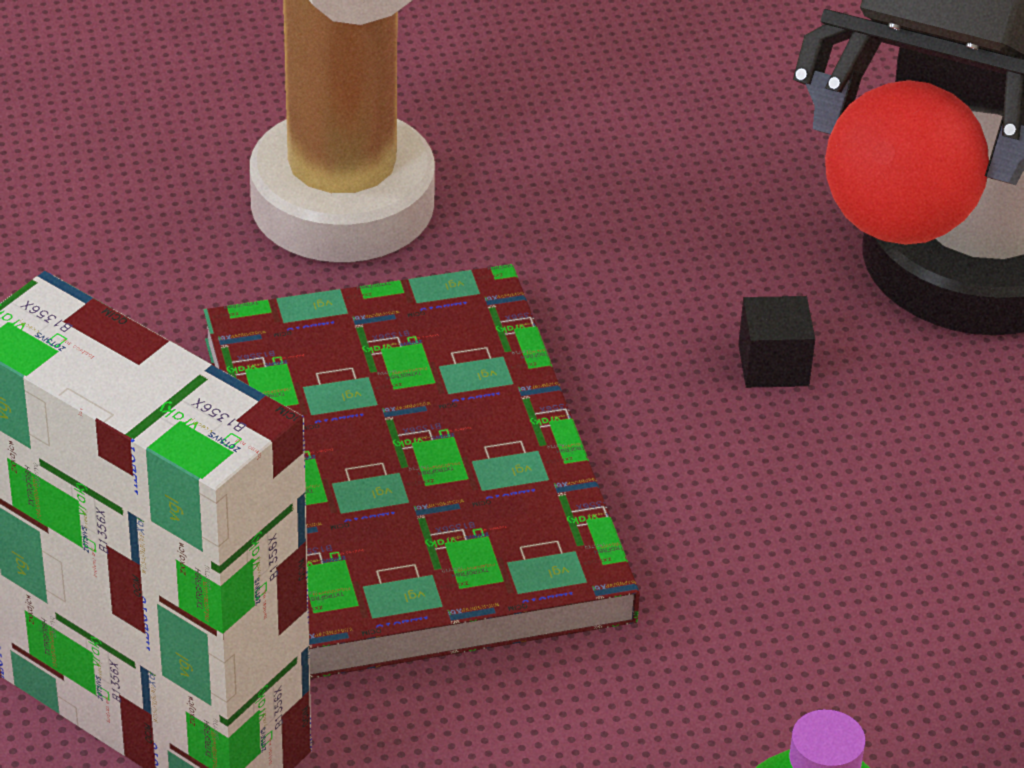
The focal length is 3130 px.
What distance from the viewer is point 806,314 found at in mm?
1655

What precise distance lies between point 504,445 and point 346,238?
0.18m

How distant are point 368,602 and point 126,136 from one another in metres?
0.41

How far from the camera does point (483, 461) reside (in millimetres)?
1584

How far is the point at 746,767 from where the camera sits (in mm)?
1472

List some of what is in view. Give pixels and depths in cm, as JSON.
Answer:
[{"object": "block", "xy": [776, 341], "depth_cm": 164.0}]

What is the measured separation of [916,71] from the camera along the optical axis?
5.283 ft

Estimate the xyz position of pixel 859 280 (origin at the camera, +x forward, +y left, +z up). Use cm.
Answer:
(172.8, -19.2, 5.7)

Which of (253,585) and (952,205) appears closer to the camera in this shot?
(952,205)

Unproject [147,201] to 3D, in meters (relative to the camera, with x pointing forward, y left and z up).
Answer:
(1.760, 0.205, 0.103)

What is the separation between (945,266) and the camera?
5.528 feet

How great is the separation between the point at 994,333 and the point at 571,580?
0.31 meters

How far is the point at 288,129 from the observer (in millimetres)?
1715

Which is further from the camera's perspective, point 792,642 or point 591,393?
point 591,393

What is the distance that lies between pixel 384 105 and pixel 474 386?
172 millimetres

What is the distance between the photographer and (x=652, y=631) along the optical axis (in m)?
1.53

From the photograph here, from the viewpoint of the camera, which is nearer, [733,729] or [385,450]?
[733,729]

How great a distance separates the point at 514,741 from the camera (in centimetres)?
147.9
